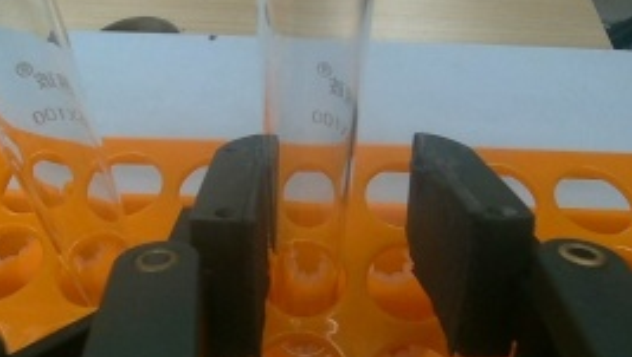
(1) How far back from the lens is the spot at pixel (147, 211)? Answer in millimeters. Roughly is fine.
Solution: Maybe 120 mm.
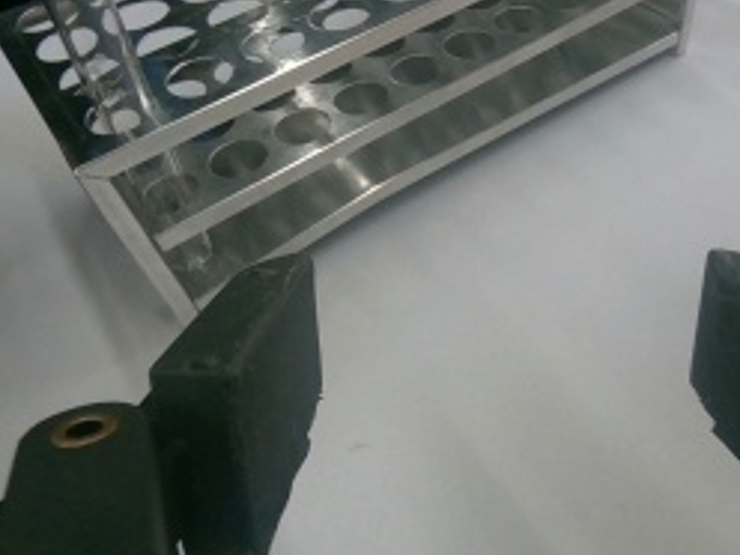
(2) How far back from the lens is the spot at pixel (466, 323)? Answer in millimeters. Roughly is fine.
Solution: Maybe 208 mm.
